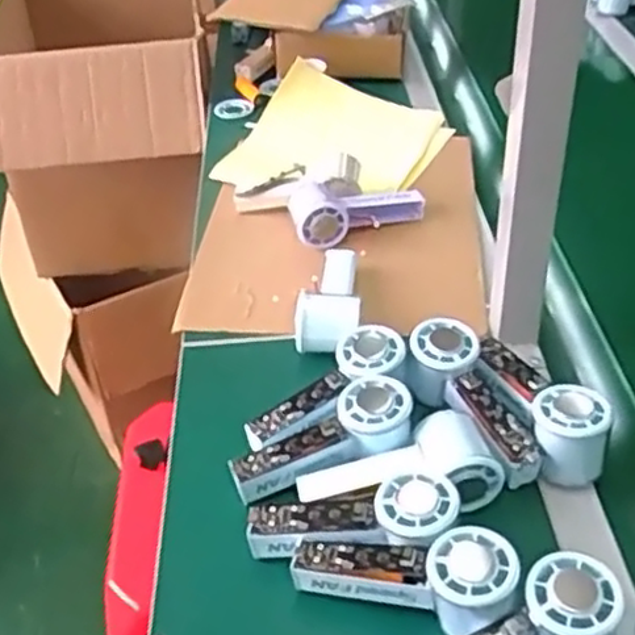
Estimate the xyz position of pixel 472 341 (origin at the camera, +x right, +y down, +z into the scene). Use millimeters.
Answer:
(129, 19, 701)

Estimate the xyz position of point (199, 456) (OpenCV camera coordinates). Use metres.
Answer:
(-0.104, 0.123, 0.739)

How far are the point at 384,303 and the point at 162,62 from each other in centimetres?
56.1

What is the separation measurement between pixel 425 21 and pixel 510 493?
1.944 m

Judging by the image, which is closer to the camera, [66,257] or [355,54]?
[355,54]

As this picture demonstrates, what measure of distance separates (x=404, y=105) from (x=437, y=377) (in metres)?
0.566

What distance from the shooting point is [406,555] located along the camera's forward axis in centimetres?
56.8

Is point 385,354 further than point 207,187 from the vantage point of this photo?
No

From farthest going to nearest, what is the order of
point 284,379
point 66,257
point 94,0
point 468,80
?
1. point 468,80
2. point 94,0
3. point 66,257
4. point 284,379

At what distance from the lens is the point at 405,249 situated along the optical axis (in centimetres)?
88.0

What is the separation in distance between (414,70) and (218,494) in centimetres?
73.8

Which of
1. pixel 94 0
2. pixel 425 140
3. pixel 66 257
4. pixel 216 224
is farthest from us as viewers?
pixel 94 0

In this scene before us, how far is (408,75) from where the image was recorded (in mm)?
1200

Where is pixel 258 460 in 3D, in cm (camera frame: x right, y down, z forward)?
(-4.6, 11.1, 65.4)

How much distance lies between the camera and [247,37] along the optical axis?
4.485 feet

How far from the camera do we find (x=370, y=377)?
681 mm

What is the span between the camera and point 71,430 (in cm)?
172.1

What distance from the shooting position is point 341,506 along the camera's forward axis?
0.602 meters

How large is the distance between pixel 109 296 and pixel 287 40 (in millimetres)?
504

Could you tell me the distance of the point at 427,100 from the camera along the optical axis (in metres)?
1.178

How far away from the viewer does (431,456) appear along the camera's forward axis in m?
0.653

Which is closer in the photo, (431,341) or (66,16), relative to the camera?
(431,341)

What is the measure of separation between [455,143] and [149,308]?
0.577m
